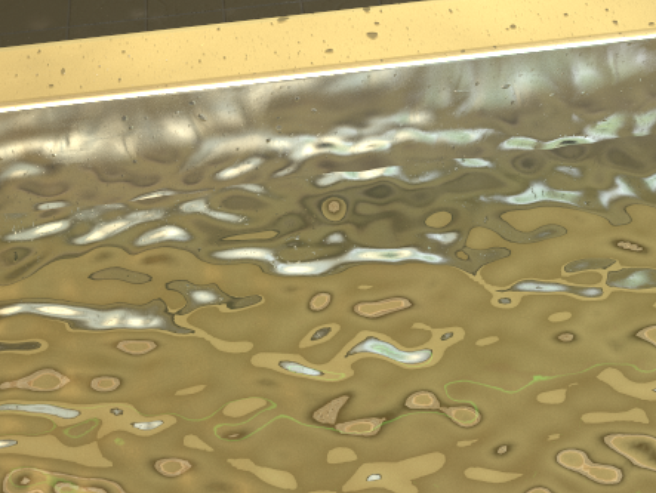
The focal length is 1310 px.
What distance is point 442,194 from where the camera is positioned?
118 centimetres

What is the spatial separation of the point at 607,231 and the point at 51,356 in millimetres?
480

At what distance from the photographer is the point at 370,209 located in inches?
46.2

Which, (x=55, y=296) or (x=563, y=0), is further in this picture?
(x=563, y=0)

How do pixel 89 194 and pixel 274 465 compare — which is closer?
pixel 274 465

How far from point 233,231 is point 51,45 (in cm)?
24

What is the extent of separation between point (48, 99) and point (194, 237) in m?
0.17

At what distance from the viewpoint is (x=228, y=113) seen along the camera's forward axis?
3.80 ft

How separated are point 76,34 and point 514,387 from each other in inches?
70.9

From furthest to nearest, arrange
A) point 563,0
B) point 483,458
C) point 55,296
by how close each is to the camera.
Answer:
point 563,0 > point 55,296 > point 483,458

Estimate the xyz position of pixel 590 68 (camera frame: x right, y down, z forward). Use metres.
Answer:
(0.23, -0.16, 1.17)

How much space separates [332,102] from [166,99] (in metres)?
0.14

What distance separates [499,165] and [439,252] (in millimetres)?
132

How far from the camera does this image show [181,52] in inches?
46.2

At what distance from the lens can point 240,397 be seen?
1018 millimetres

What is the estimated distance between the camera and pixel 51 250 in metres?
1.16

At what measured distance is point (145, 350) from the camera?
3.48 feet

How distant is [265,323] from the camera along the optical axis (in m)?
1.07

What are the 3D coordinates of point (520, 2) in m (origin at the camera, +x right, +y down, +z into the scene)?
(0.18, -0.22, 1.20)

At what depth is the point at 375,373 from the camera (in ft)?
3.35

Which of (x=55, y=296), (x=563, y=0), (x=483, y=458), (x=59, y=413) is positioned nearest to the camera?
(x=483, y=458)

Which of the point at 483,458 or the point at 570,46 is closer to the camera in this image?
the point at 483,458

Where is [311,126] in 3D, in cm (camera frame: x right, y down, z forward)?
(-1, -11, 118)
